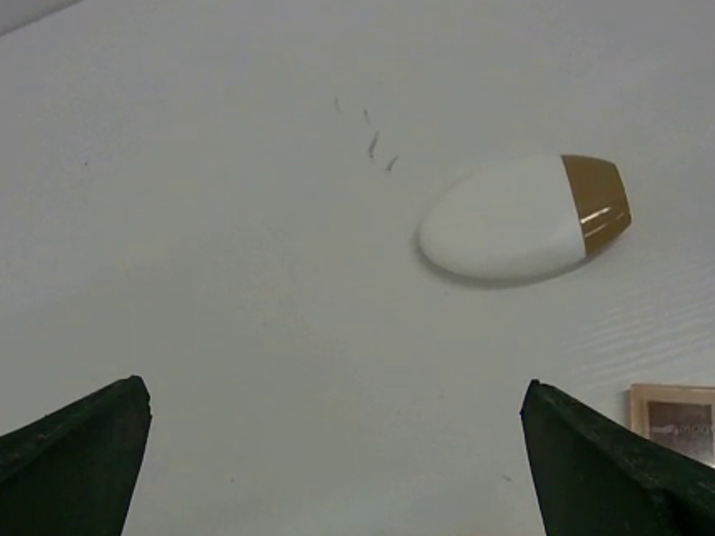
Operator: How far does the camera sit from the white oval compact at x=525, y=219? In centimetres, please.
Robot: 31.4 cm
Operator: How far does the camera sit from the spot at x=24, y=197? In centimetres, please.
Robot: 43.5 cm
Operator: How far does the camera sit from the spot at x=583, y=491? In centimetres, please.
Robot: 10.7 cm
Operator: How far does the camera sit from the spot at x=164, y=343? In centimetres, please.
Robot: 36.4 cm
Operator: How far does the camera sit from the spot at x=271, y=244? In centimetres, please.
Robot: 37.2 cm
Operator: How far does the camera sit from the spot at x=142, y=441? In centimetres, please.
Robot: 14.7 cm
